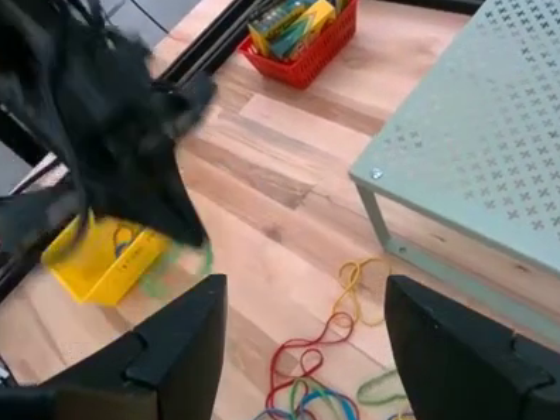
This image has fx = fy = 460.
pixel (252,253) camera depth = 21 in
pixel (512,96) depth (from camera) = 14 in
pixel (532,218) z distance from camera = 12 in
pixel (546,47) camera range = 15 in
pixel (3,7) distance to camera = 9 in
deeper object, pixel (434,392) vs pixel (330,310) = Pixel (330,310)
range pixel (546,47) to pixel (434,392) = 15 in
